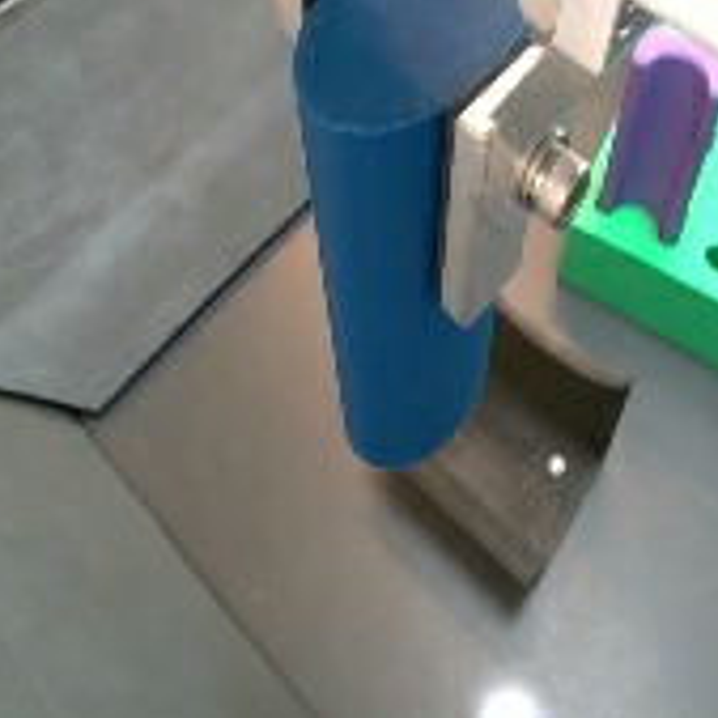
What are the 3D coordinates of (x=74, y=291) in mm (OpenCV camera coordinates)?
(-207, -37, 484)

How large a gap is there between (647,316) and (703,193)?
8.3 centimetres

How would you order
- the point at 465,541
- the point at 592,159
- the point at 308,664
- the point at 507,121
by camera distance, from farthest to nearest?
the point at 592,159 > the point at 465,541 > the point at 308,664 > the point at 507,121

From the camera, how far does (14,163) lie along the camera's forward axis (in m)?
0.47

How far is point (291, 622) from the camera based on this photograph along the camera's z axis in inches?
16.47

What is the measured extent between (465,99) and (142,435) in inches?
16.42

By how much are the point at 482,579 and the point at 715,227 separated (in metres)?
0.26

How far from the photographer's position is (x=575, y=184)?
105 mm

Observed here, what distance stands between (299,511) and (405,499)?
0.07 m

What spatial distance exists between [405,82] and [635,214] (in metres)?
0.42

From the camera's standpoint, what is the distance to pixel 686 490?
442 mm

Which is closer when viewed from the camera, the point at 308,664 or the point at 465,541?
the point at 308,664

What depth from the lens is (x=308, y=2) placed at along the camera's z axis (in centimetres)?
13.6

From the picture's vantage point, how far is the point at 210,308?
0.53 metres

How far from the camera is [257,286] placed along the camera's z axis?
1.773 feet

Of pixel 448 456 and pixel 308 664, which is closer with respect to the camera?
pixel 308 664

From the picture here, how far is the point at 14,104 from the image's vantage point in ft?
1.54

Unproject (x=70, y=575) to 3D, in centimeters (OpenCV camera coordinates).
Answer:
(-16.1, 9.1, 37.4)

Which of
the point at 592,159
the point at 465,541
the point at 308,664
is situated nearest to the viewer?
the point at 308,664

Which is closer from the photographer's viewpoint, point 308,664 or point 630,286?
point 308,664

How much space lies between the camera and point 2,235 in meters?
0.46

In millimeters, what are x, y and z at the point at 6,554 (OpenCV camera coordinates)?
(-191, 79, 363)

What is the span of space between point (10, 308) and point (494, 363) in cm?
34.1
